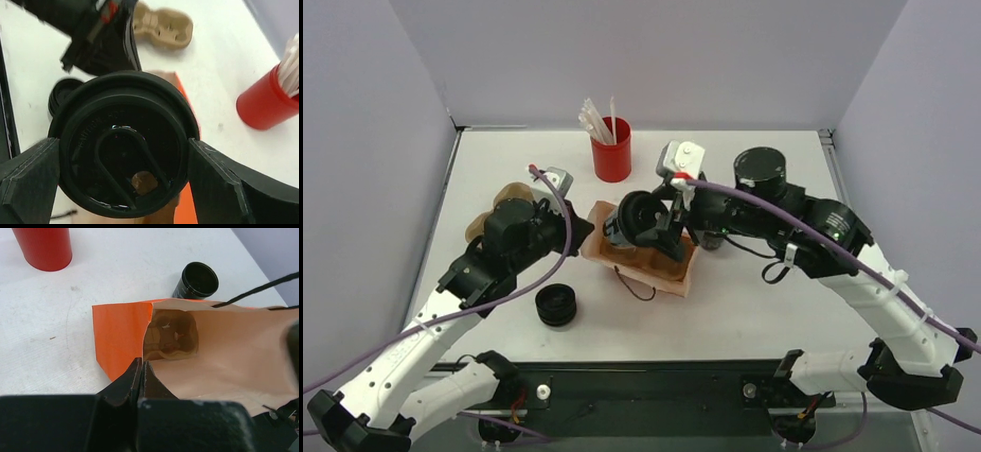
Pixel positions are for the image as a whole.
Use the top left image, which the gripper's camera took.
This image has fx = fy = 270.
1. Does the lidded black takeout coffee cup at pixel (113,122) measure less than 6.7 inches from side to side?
yes
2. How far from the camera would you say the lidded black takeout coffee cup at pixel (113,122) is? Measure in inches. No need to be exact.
5 inches
